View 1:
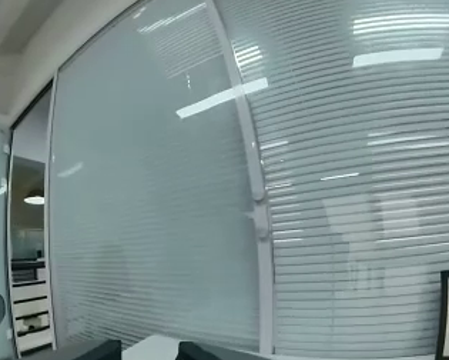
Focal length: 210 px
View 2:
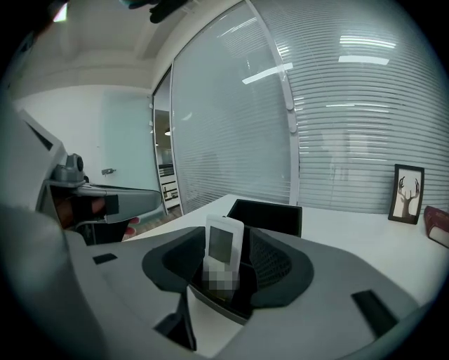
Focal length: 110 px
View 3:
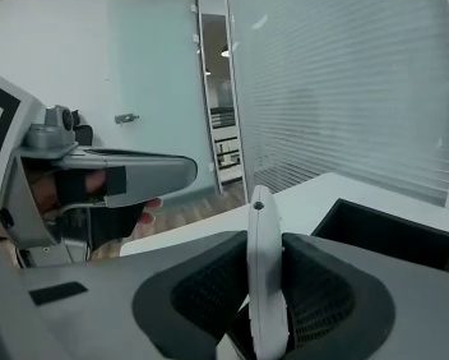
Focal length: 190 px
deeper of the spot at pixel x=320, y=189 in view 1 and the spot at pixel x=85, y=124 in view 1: the spot at pixel x=85, y=124 in view 1
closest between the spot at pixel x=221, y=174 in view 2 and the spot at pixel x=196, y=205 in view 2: the spot at pixel x=221, y=174 in view 2
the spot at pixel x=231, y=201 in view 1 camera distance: 61.5 cm
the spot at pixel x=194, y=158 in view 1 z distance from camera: 68.1 cm
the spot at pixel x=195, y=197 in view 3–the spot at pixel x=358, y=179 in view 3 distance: 192.7 cm
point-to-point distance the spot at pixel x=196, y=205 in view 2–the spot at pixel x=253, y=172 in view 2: 68.2 cm
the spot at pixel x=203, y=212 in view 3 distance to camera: 206.9 cm
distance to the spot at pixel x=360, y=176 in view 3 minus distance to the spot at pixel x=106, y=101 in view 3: -117.6 cm
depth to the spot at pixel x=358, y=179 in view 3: 47.9 cm
